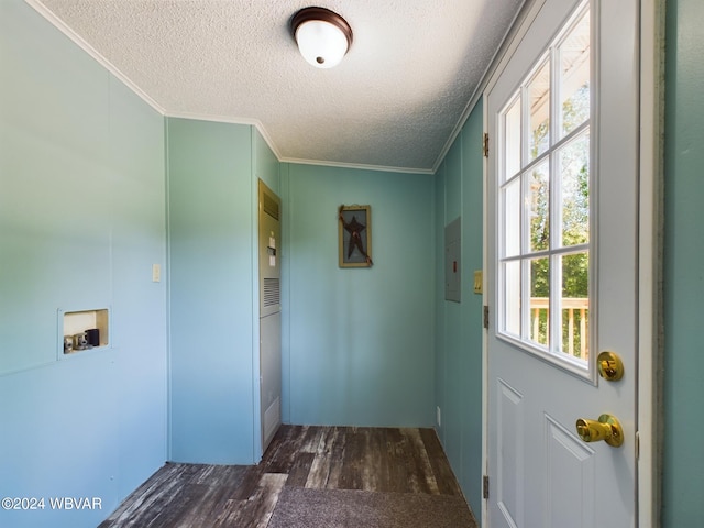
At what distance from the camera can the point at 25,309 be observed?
109 cm

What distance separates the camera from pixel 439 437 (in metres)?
2.21

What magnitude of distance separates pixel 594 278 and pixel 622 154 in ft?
0.95

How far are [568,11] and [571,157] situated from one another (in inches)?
15.7

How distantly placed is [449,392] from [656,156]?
177 centimetres

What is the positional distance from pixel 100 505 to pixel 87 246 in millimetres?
1240

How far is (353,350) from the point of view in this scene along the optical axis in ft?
8.00

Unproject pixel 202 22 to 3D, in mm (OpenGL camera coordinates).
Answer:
(-593, 960, -1152)

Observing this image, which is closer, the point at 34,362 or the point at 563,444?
the point at 563,444

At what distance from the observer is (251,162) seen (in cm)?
190

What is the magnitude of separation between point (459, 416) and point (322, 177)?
202 centimetres

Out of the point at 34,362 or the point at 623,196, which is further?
the point at 34,362

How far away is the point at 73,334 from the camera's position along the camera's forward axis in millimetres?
1305

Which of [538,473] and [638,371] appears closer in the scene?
[638,371]

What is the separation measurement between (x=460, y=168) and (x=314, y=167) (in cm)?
124

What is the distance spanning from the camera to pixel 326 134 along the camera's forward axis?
2029mm

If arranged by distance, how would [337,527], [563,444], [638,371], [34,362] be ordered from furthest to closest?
[337,527], [34,362], [563,444], [638,371]

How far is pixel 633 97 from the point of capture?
1.99ft

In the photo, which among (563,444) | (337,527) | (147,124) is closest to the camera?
(563,444)

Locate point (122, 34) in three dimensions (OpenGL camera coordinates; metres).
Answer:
(-0.98, 0.98, -1.24)

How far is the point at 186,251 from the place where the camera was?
6.16ft

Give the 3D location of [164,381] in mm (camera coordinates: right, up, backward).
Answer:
(-1185, -740, -1831)

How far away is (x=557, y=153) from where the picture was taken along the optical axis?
34.9 inches
